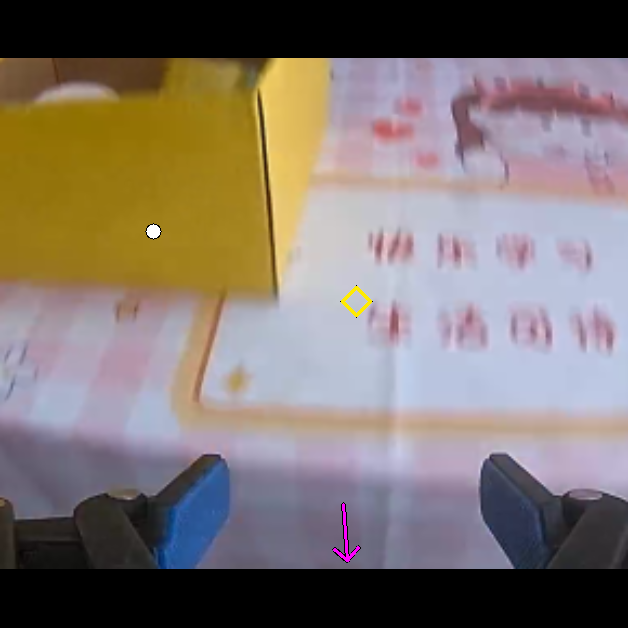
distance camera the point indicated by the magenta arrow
30.2 cm
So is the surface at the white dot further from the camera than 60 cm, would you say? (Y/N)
N
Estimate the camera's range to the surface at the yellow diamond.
32.4 cm
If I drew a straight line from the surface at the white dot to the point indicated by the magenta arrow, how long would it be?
19.6 cm
